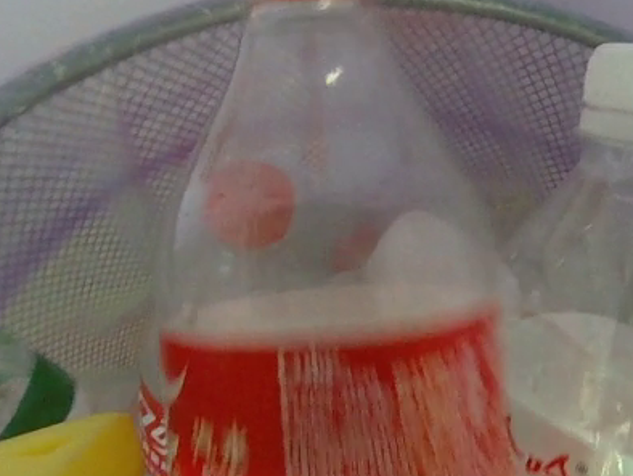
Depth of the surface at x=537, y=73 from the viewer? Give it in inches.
7.2in
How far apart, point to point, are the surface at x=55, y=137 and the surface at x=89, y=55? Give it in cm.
2.2cm
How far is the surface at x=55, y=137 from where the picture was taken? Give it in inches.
6.3in
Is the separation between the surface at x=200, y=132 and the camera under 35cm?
yes
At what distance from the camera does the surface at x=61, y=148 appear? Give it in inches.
6.4in
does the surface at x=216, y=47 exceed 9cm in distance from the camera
yes
